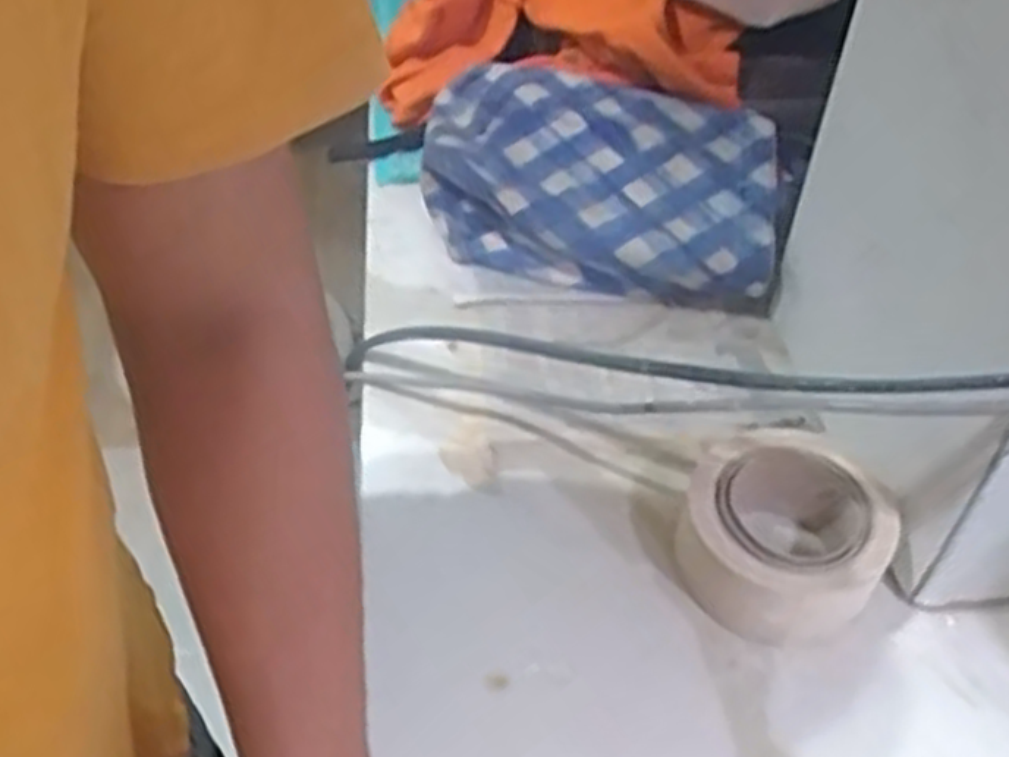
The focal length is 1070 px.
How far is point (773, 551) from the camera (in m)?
0.55
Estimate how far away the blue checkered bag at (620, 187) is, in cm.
73.7
